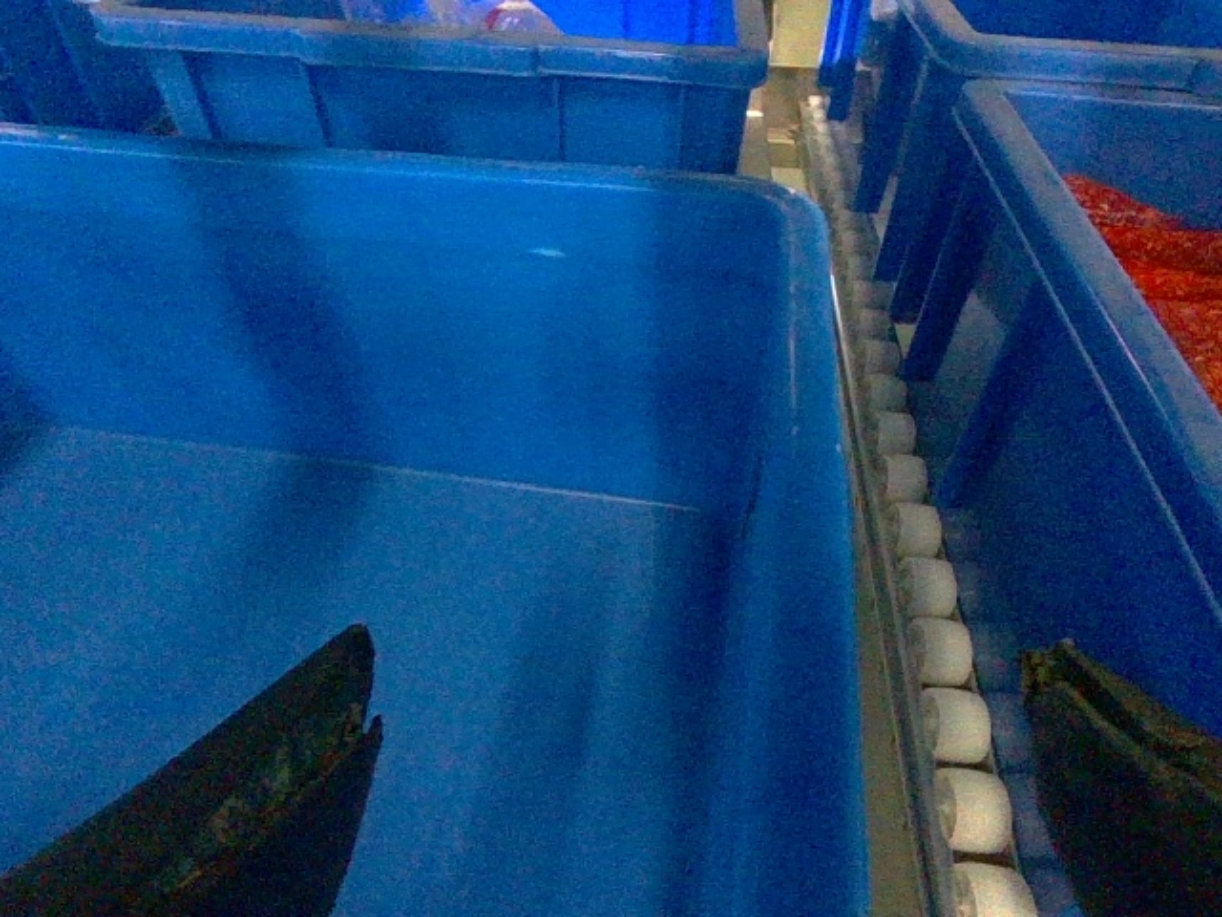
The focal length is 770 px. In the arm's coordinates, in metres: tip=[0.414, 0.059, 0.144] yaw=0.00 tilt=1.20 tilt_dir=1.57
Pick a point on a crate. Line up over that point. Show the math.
Crate: pixel (646, 85)
Where the gripper would land: (645, 904)
Gap right in the picture ≈ -0.004 m
Gap up in the picture ≈ 0.349 m
Picture right, in the arm's axes = (cos(yaw), sin(yaw)) = (cos(0.00), sin(0.00)) = (1.000, 0.000)
Picture up, in the arm's axes = (-sin(yaw), cos(yaw)) = (0.000, 1.000)
Move = gap right × picture right + gap up × picture up = -0.004 × (1.000, 0.000) + 0.349 × (0.000, 1.000) = (-0.004, 0.349) m
Goal = tip + move = (0.414, 0.059) + (-0.004, 0.349) = (0.410, 0.408) m
Distance to move = √((-0.004)² + 0.349²) = 0.349 m
Lined up before moving (within 0.02 m)? 0.349 ≥ 0.02, so no
